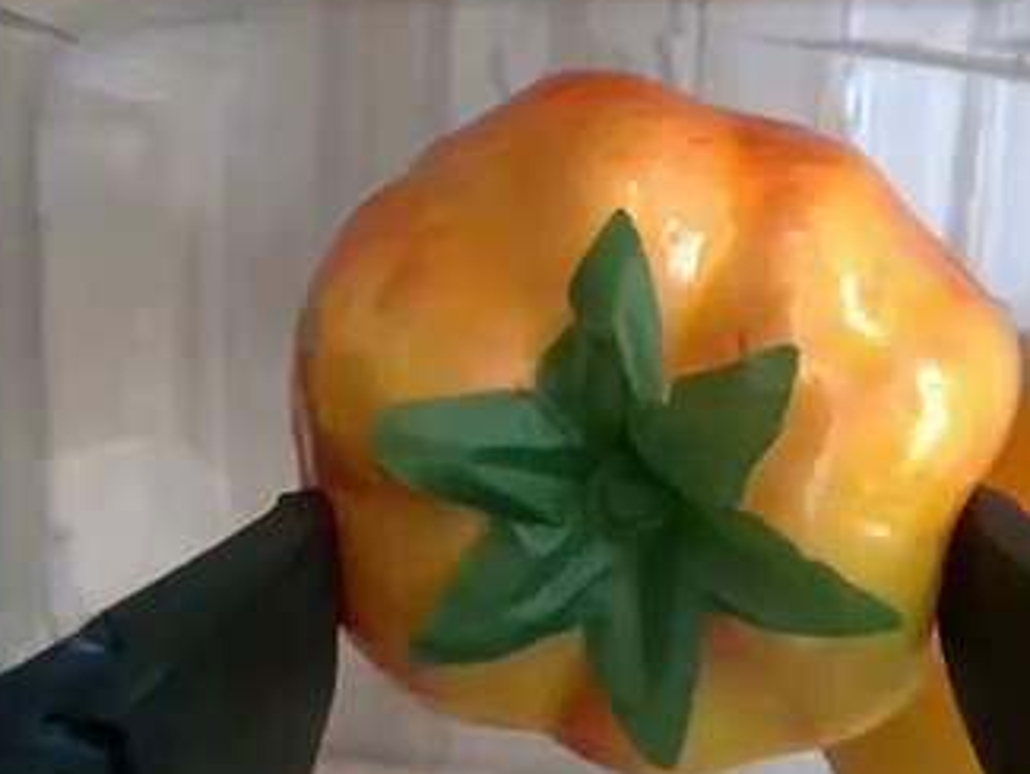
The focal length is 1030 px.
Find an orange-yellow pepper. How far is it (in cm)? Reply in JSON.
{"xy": [657, 360], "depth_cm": 9.0}
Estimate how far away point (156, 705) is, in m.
0.063
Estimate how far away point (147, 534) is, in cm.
20.8
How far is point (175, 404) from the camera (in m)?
0.204
